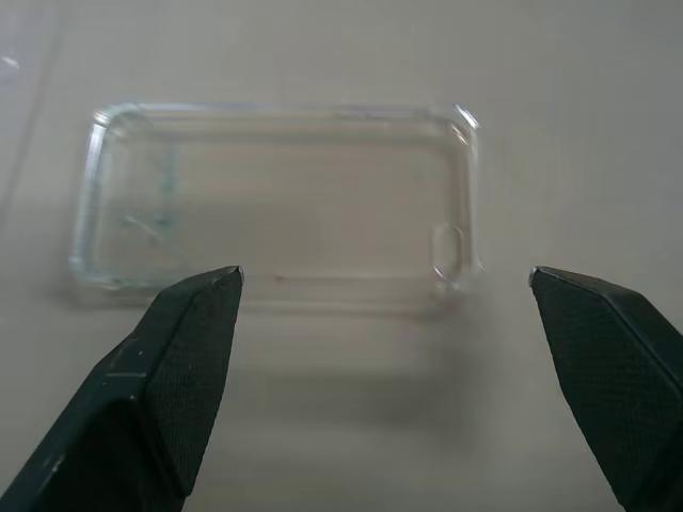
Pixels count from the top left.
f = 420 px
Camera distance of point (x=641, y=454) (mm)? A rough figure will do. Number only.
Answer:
63
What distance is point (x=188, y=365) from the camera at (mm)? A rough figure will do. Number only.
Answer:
69
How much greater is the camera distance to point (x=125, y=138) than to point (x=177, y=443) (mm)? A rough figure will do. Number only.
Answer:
82
